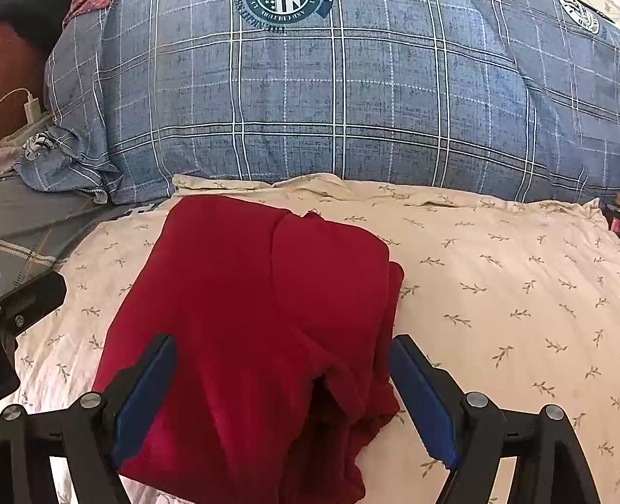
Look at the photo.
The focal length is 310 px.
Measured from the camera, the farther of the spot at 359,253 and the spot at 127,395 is the spot at 359,253.
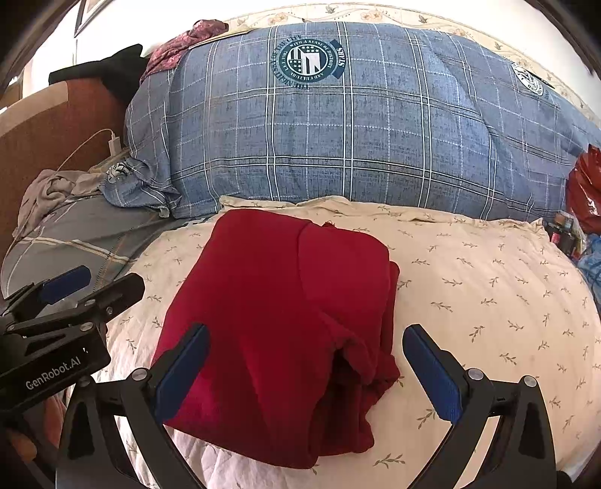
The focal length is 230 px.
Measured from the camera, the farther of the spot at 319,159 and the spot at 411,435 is the spot at 319,159.
